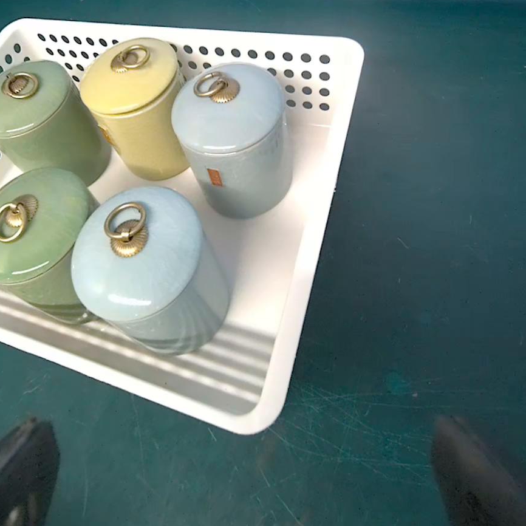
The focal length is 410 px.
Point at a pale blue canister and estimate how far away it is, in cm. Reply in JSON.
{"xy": [145, 266], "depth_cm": 22.7}
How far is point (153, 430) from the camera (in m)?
0.27
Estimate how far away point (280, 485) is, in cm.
24.7
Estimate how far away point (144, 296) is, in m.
0.22
